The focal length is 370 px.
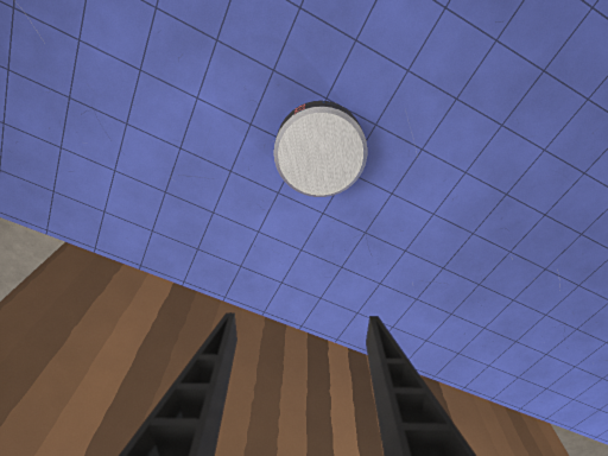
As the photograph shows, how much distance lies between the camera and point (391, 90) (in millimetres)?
333

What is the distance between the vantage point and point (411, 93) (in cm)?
33.4

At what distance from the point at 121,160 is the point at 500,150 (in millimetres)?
378

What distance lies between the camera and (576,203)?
387 mm

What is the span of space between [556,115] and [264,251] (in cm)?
32.2

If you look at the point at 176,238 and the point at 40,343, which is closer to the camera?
the point at 176,238

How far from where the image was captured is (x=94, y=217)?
15.90 inches

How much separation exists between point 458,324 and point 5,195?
21.74 inches

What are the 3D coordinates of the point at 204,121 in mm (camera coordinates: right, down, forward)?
(-95, -102, 350)

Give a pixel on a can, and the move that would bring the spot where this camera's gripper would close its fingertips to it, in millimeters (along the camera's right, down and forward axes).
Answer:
(320, 149), offset (15, -107, 192)

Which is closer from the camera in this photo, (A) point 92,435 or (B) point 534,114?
(B) point 534,114

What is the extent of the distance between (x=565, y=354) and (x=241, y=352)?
1.839 feet

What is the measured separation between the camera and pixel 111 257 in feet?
1.410

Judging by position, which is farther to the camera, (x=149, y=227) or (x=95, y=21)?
(x=149, y=227)

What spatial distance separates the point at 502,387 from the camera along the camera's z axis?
1.758ft

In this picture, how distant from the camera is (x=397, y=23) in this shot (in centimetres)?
30.6

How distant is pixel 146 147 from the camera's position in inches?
14.30

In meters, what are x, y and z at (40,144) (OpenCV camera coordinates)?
(-0.261, -0.083, 0.363)
